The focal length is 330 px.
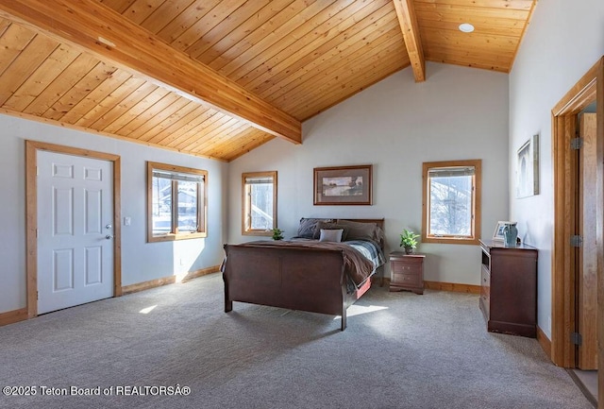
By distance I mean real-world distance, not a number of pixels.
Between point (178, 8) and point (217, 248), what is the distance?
4.76m

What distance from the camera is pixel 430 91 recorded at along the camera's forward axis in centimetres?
538

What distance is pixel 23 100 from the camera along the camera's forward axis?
3584mm

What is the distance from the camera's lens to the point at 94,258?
14.9ft

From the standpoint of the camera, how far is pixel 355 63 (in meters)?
4.91

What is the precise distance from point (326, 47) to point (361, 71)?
1.15 meters

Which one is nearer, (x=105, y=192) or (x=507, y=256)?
(x=507, y=256)

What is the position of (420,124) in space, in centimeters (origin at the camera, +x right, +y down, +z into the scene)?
(194, -131, 543)

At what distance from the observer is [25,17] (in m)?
2.32

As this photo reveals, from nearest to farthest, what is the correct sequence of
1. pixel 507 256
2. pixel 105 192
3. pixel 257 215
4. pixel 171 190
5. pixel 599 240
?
pixel 599 240
pixel 507 256
pixel 105 192
pixel 171 190
pixel 257 215

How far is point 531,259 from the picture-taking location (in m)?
3.21

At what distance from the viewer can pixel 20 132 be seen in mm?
3770

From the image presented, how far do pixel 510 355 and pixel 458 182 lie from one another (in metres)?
2.94

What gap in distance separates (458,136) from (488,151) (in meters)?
0.49

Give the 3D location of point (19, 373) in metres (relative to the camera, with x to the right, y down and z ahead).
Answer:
(-2.15, 1.29, 2.52)

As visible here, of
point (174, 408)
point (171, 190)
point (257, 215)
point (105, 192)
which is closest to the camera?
point (174, 408)

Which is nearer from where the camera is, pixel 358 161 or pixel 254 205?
pixel 358 161

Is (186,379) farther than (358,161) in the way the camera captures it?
No

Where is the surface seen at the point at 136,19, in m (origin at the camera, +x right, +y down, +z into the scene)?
(-1.50, -1.67, 2.99)

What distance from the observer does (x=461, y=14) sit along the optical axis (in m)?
3.78

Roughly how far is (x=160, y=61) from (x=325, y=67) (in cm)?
232

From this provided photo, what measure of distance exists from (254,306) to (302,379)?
191cm

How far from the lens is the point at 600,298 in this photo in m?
1.75
